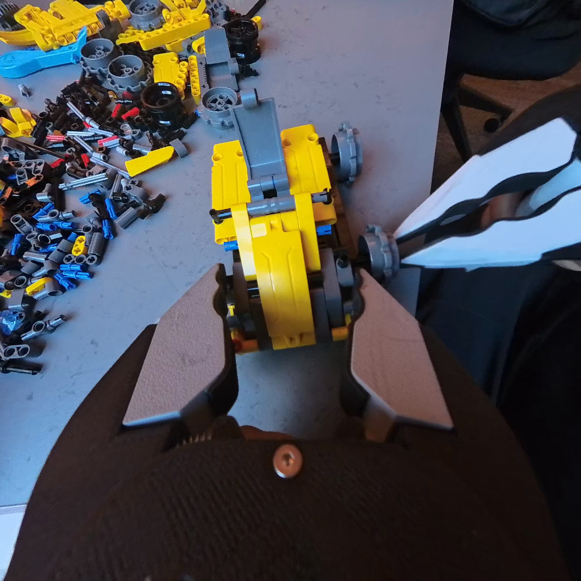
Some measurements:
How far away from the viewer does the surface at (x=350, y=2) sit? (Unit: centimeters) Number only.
26.7
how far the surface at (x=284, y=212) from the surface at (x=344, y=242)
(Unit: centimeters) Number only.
4.5
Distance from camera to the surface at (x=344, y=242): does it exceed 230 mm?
No
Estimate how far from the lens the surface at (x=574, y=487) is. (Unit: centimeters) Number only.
15.7
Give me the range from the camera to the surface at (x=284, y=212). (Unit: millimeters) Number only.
121
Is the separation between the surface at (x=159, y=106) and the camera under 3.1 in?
No
